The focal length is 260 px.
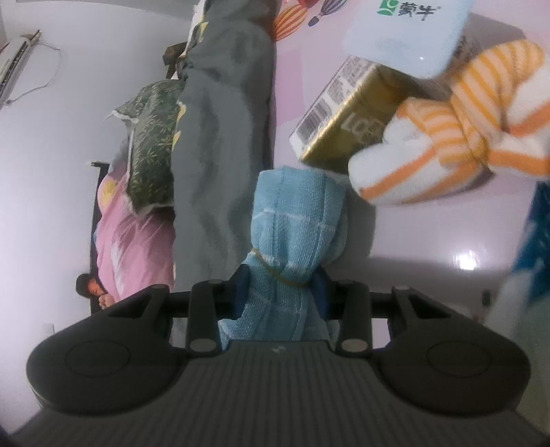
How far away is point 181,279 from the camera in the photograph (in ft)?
0.871

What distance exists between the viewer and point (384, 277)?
0.142 metres

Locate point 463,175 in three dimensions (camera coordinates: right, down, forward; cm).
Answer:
(7.7, -1.6, 8.8)

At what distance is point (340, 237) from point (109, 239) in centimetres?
53.3

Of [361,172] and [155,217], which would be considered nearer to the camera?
[361,172]

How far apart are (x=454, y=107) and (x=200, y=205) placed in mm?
227

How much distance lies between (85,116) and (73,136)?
0.229m

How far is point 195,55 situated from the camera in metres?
0.303

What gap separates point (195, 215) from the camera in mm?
248

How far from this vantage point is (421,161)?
0.101m

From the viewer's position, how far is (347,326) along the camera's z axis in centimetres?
6.6

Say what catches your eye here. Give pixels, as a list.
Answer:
- rubber band (274,272)

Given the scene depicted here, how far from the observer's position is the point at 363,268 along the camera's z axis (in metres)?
0.155

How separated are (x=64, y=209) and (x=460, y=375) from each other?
2.491 m

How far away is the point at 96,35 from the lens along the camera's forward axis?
1.664 m

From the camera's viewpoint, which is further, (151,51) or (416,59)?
(151,51)

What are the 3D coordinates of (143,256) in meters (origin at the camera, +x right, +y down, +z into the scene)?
(-0.216, 0.070, 0.366)

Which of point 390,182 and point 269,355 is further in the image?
point 390,182
